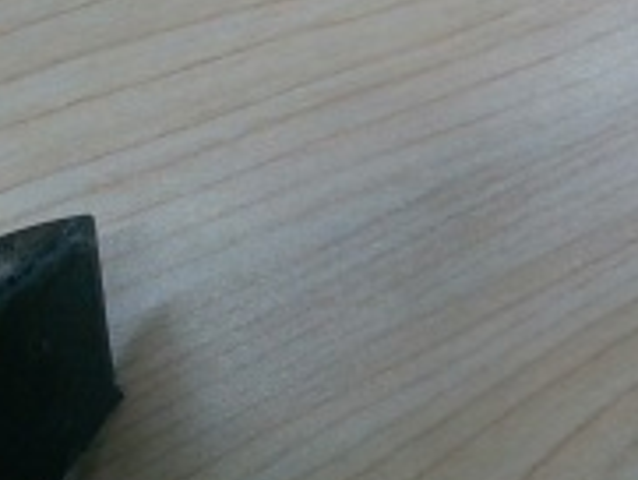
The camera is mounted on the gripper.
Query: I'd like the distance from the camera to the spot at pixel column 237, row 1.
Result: 12.3 cm
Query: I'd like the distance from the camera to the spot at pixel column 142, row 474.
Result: 9.4 cm
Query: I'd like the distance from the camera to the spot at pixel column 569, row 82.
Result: 11.1 cm
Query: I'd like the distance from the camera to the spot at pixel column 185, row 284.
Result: 10.4 cm
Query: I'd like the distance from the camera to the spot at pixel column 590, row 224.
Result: 10.1 cm
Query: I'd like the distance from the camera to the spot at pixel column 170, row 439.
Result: 9.6 cm
